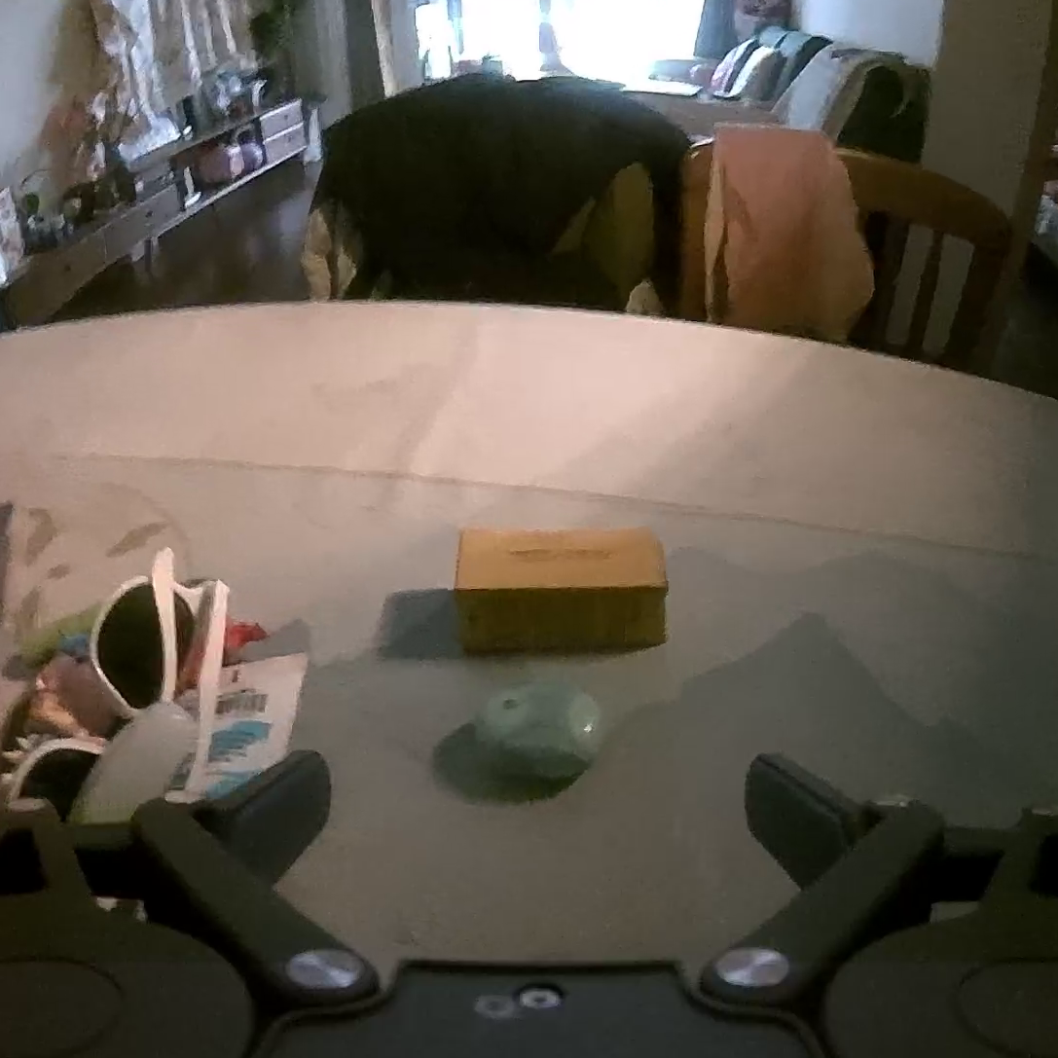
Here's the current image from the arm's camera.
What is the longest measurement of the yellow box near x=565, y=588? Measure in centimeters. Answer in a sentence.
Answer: The longest measurement of the yellow box near x=565, y=588 is around 6.9 cm.
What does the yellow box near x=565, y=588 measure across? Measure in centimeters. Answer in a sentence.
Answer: The real-world width of the yellow box near x=565, y=588 is close to 4.1 cm.
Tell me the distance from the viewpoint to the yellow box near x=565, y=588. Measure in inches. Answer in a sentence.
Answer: From where the picture was taken, the yellow box near x=565, y=588 is about 9.2 in away.
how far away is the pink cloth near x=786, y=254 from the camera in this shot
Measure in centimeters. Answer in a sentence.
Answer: Looking through the camera, the pink cloth near x=786, y=254 is about 81.3 cm away.
